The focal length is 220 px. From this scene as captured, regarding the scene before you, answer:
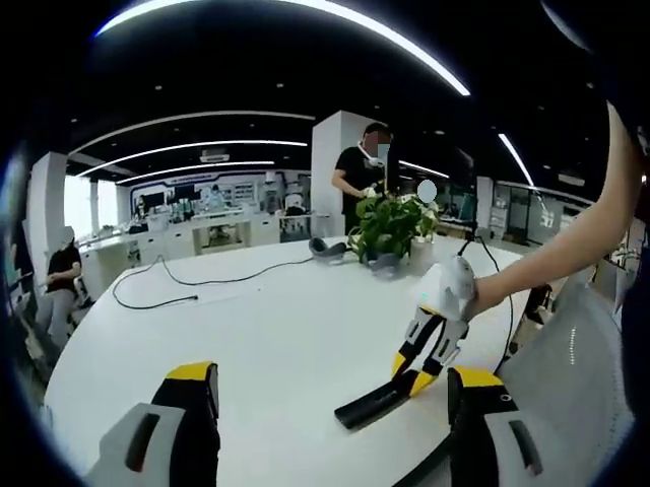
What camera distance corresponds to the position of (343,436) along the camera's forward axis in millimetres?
203

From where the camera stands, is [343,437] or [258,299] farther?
[258,299]

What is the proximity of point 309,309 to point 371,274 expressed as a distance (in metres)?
0.313

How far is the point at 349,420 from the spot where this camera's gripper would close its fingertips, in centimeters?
17.7

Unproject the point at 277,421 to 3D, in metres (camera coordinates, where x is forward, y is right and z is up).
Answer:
(0.220, -0.078, -0.216)

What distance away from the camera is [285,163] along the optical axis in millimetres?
4424

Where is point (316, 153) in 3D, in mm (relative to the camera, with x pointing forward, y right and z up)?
(3539, -352, 1933)

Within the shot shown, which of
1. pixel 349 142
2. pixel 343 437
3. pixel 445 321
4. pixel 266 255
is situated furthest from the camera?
pixel 349 142

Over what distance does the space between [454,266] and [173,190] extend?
4956 millimetres

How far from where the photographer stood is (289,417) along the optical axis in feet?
0.751

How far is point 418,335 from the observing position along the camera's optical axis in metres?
0.286

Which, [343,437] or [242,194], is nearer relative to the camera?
[343,437]

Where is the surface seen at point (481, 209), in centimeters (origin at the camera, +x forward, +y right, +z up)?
(445.0, 373.1, 130.0)

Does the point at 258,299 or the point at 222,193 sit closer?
the point at 258,299

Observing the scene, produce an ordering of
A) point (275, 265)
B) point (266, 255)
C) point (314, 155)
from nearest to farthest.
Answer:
point (275, 265) < point (266, 255) < point (314, 155)

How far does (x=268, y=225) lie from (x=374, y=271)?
2.311 metres

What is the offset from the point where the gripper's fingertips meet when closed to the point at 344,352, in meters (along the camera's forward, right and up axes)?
(0.246, 0.019, -0.120)

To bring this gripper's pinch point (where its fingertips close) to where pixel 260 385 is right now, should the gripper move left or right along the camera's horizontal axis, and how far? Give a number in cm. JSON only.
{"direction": "left", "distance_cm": 11.6}

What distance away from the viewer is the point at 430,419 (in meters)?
0.214

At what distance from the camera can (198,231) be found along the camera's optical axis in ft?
7.983

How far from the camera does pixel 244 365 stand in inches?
12.47

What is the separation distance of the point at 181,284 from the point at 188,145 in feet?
13.332

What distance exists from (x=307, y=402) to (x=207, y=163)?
4896 millimetres

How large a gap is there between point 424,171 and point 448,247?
3.710m

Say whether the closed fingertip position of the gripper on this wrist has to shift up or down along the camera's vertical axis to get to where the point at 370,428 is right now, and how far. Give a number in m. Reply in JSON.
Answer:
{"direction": "down", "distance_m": 0.168}

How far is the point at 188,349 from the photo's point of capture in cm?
32.7

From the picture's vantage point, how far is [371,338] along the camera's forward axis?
40.9 centimetres
